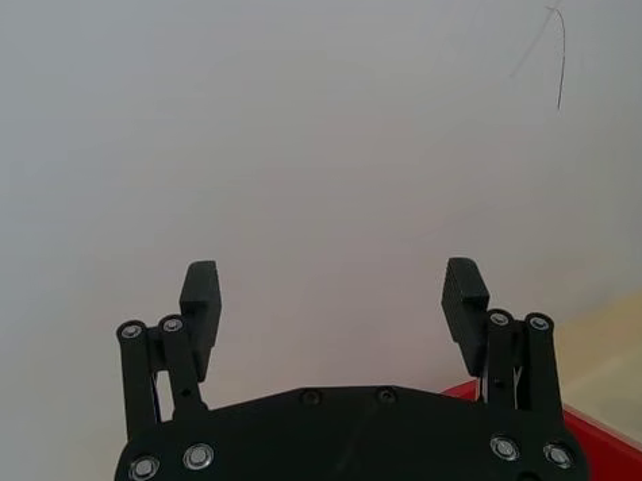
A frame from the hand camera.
1. I need to know: is the spot at pixel column 496, row 268 nearer the camera than the spot at pixel column 18, row 39 is?
No
2. Tell me how far it is between the spot at pixel column 310, row 62 and the spot at pixel column 425, row 380. In metres, please.
The spot at pixel column 425, row 380 lies at a distance from the spot at pixel column 310, row 62 of about 0.332 metres.
3. What's the range from the camera to the spot at pixel column 471, row 79? In metres, please.
Along the camera's viewing axis, the spot at pixel column 471, row 79 is 0.497 metres out.
4. Could you check if the spot at pixel column 425, row 380 is closer to the camera than 0.3 metres?
No
